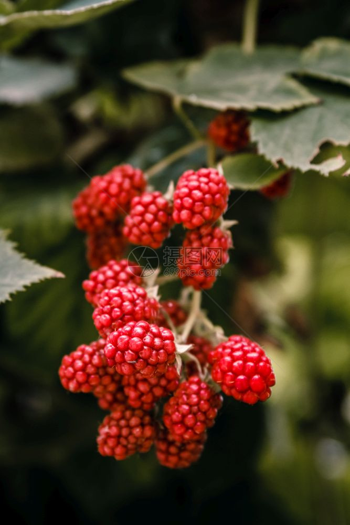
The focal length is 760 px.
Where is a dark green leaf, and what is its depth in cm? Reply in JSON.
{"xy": [250, 171], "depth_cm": 25.4}
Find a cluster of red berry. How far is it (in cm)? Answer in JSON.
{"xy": [157, 325], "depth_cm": 23.1}
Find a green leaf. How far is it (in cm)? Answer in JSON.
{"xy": [229, 80], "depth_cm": 28.7}
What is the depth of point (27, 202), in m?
0.333
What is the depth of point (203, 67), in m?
0.297
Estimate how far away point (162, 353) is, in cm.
20.7
